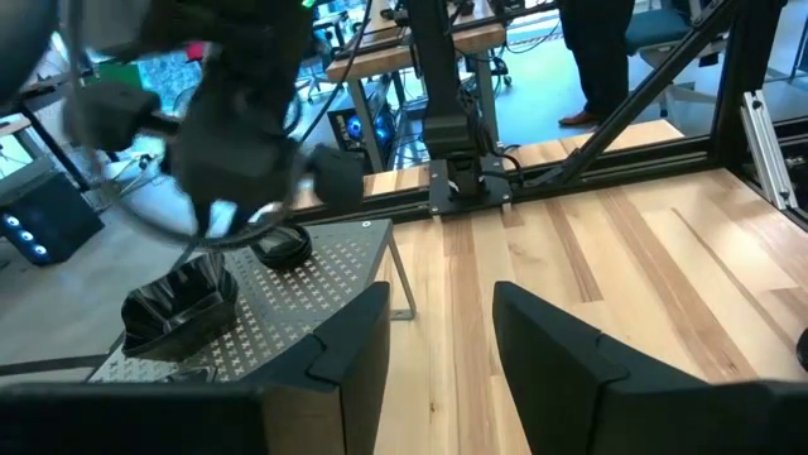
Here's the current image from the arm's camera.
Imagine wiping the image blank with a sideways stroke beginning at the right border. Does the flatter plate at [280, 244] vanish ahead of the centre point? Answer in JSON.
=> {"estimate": "no"}
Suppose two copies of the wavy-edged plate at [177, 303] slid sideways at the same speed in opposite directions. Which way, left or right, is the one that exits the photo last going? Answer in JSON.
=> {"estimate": "right"}
